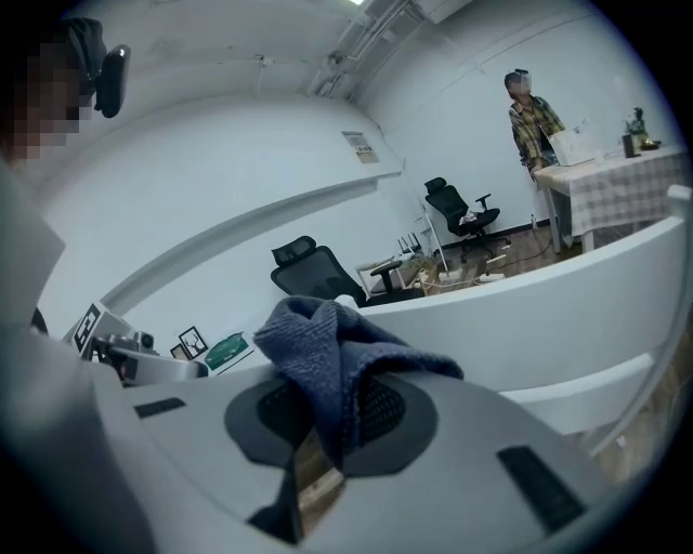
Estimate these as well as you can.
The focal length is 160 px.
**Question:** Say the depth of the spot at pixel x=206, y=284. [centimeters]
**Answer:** 104.3 cm.

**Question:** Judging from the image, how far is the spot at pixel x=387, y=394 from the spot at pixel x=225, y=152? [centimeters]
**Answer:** 176.8 cm.

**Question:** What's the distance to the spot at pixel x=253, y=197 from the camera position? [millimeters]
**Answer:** 1140 mm.

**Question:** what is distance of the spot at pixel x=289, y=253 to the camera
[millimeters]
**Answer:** 1190 mm.

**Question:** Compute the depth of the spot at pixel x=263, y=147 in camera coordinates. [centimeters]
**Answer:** 119.8 cm.

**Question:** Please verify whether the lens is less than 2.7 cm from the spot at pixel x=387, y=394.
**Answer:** No.

